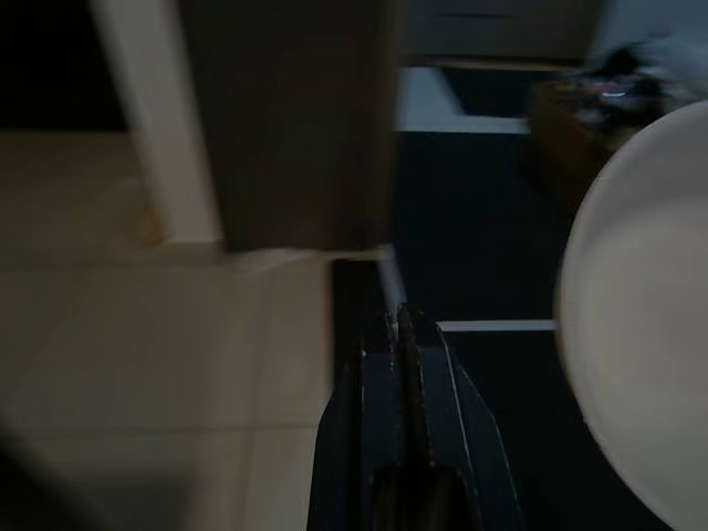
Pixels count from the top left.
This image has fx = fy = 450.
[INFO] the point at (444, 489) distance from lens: 6.4 centimeters
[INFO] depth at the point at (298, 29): 91.5 centimeters
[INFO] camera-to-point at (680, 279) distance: 17.0 centimeters
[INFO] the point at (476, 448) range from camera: 6.9 centimeters
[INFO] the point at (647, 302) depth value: 16.7 centimeters
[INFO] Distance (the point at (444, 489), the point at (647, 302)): 14.1 centimeters
